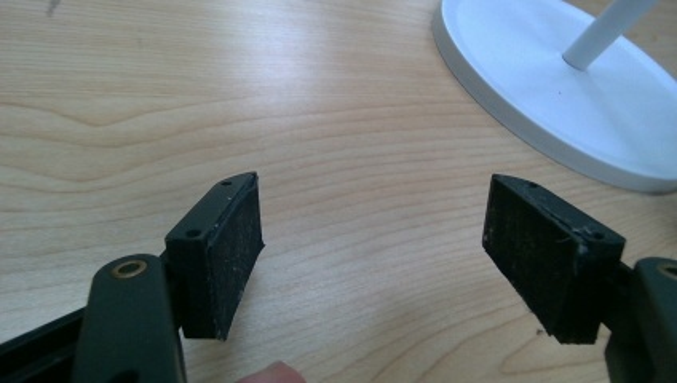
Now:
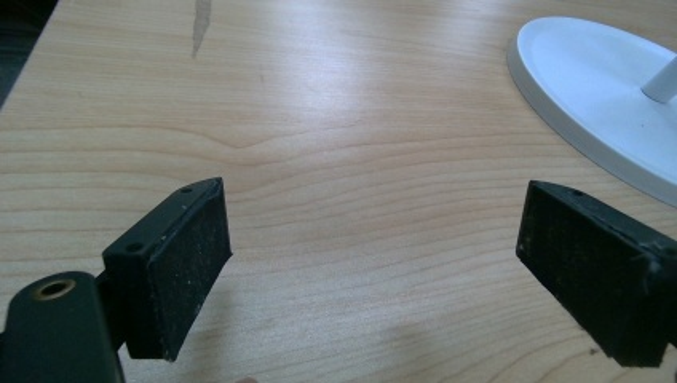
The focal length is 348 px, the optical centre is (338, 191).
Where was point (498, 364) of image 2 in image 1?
[391, 357]
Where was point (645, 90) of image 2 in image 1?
[566, 56]
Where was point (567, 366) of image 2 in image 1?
[464, 350]
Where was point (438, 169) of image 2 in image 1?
[343, 145]
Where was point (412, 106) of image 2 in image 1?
[321, 74]
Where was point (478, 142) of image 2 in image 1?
[391, 114]
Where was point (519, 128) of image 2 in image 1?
[438, 97]
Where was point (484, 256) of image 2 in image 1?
[386, 238]
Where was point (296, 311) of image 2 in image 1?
hidden
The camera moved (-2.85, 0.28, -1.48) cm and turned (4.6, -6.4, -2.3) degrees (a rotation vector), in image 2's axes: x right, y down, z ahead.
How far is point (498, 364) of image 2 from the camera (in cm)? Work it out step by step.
Match in image 1: (391, 357)
Lens distortion: small
Corrected for the turn = (391, 357) rotated by (-4.6, 6.4, 2.3) degrees = (427, 400)
Disparity in x = 427 - 498 = -71 px
Pixels from centre = 427 - 338 = 89 px
Depth = (focal length * move right - pixels from centre * move ahead) / disparity = (348 * (-2.85) - 89 * (-1.48)) / (-71) = (-991.8 - (-131.72)) / (-71) = -860.08 / (-71) = 12.1 cm
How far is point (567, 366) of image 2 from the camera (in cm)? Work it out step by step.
Match in image 1: (464, 350)
Lens distortion: small
Corrected for the turn = (464, 350) rotated by (-4.6, 6.4, 2.3) degrees = (509, 400)
Disparity in x = 509 - 567 = -58 px
Pixels from centre = 509 - 338 = 171 px
Depth = (focal length * move right - pixels from centre * move ahead) / disparity = (348 * (-2.85) - 171 * (-1.48)) / (-58) = (-991.8 - (-253.08)) / (-58) = -738.72 / (-58) = 12.7 cm
